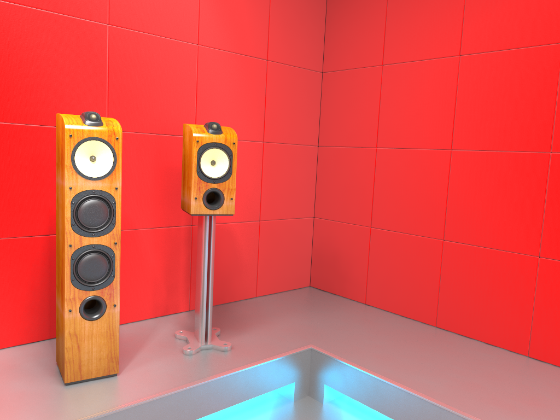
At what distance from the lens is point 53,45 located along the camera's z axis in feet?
7.09

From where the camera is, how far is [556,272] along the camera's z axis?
2.28m

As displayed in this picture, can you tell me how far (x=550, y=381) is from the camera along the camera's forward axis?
2.12 meters

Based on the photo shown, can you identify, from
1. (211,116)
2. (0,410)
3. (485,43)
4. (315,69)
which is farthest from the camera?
(315,69)

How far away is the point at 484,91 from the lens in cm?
250

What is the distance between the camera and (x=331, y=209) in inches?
130

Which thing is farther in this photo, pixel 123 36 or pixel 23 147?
pixel 123 36

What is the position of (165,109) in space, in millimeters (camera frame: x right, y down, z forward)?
(-606, -533, 2564)

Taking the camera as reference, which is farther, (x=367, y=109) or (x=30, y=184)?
(x=367, y=109)

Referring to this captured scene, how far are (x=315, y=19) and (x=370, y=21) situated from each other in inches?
15.6

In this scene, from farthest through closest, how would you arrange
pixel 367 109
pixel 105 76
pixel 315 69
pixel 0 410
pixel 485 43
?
pixel 315 69
pixel 367 109
pixel 485 43
pixel 105 76
pixel 0 410

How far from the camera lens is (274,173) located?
10.3 ft

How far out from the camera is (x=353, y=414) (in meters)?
2.25

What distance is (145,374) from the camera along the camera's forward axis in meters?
1.99

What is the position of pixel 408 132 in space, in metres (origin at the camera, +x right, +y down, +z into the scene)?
(0.75, -0.46, 2.84)

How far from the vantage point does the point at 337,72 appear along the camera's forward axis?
10.6ft

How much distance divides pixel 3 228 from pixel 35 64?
2.40ft

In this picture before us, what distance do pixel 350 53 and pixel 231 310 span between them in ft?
5.88

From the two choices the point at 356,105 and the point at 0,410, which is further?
the point at 356,105

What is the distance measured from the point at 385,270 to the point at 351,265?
0.89 feet

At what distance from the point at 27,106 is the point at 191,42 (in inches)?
36.2

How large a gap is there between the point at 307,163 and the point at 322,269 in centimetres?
75

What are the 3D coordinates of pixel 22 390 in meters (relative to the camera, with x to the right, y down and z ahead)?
(-0.97, 0.67, 1.82)
